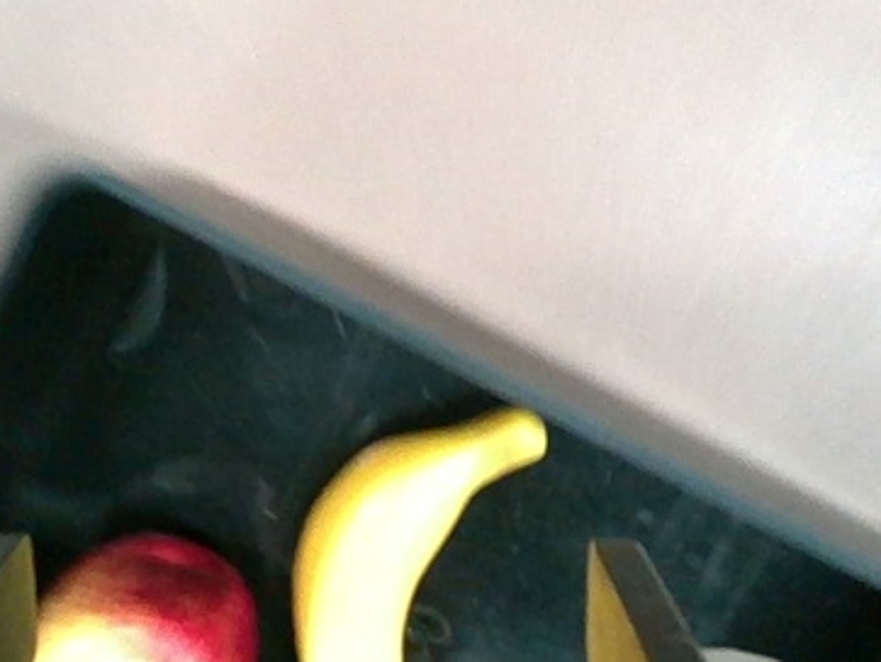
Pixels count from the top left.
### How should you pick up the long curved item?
Close the fingers gently across its narrow width, around the middle, and lift it straight up.

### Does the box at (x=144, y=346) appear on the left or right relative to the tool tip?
left

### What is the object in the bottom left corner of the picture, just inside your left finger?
A red and yellow fruit

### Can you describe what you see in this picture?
A yellow banana and a rounded red and yellow fruit lie in a dark, scratched tray or bin beside a pale surface, with the tips of my gripper showing at the bottom.

